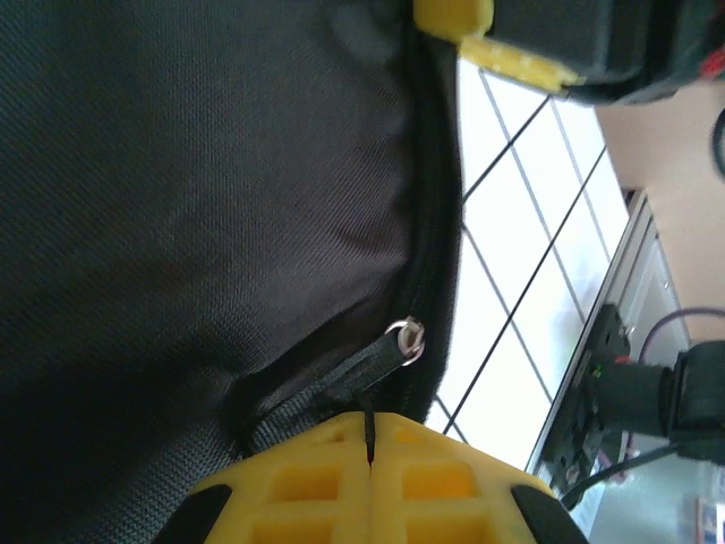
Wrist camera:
Given pixel (506,470) and pixel (545,192), return the one farther from the camera.
Pixel (545,192).
Identify whichever of pixel (580,194) and pixel (566,88) lies farther from the camera.
Pixel (580,194).
In this photo, does pixel (705,164) lie less than 30 cm from the point the shot was taken from? Return a boolean.
False
I want to know how far pixel (506,470) is from pixel (566,88). No need to be exact.
16 cm.
how far away is pixel (202,397) from the camera in this shot
No need to be exact.
14 cm.
I'm wondering how far pixel (705,164) is from pixel (492,312). No need to be exact.
41 cm.
Estimate depth: pixel (492,312). No need to be exact.
33 cm.
